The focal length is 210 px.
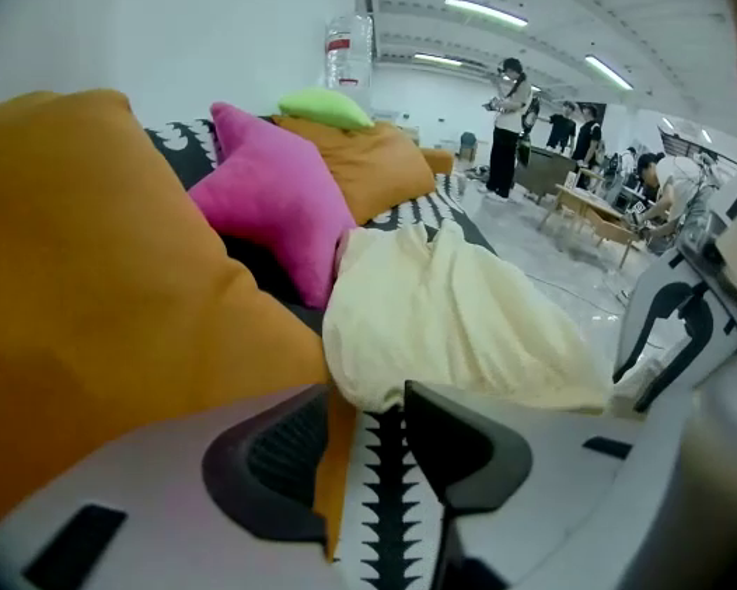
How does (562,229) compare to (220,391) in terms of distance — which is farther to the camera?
(562,229)

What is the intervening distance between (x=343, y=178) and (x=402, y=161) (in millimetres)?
254

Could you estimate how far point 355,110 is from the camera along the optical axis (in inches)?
20.68

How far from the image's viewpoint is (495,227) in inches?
67.05

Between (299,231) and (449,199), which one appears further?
(449,199)

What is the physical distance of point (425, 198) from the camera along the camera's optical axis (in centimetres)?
72.3

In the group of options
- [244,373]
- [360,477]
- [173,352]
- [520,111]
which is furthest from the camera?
[520,111]

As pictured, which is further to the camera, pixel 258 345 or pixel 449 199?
pixel 449 199

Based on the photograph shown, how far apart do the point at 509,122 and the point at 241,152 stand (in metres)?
2.972

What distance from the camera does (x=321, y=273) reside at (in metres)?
0.334

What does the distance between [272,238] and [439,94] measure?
668.3 cm

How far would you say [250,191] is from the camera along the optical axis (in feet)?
0.768

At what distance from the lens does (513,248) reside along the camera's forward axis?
1.429 meters

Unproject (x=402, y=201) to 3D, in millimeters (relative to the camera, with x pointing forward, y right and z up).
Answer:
(633, 110, 299)

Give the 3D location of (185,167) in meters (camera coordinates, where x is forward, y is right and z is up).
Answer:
(0.209, -0.255, 0.174)

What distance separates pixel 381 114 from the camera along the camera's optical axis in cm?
189.7

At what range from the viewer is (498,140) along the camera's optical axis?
2.050m

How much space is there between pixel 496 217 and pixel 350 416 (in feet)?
7.640

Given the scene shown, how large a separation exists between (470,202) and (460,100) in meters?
4.676

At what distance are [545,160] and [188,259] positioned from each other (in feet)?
12.716

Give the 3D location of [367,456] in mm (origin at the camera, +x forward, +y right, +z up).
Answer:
(173, 0, -150)

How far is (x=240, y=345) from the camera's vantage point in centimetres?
10.7

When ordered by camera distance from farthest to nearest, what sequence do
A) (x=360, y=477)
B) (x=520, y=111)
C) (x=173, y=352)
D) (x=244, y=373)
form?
(x=520, y=111) > (x=360, y=477) > (x=244, y=373) > (x=173, y=352)
